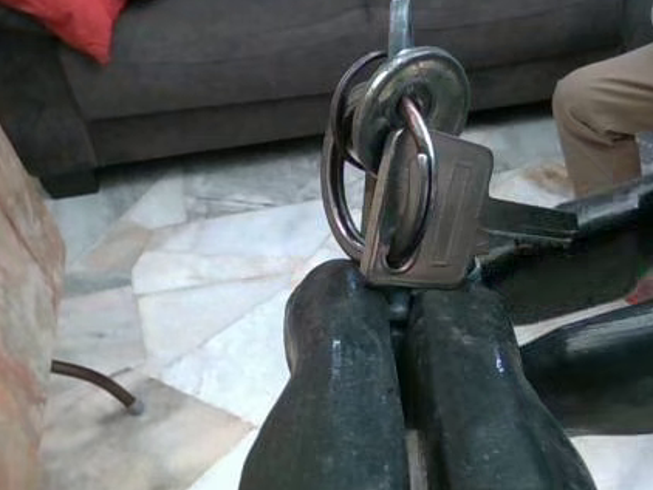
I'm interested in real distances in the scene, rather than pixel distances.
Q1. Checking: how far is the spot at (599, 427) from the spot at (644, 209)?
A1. Approx. 0.049 metres

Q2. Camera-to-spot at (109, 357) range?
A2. Approx. 1.164 metres

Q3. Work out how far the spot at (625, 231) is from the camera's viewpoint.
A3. Approx. 0.138 metres

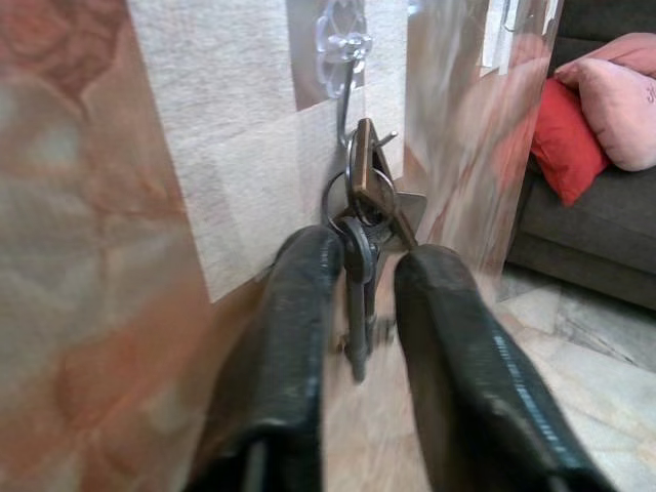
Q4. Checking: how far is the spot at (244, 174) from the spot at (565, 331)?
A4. Approx. 1.376 metres

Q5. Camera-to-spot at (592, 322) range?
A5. Approx. 1.268 metres

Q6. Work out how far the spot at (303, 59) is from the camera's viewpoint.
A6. Approx. 0.094 metres

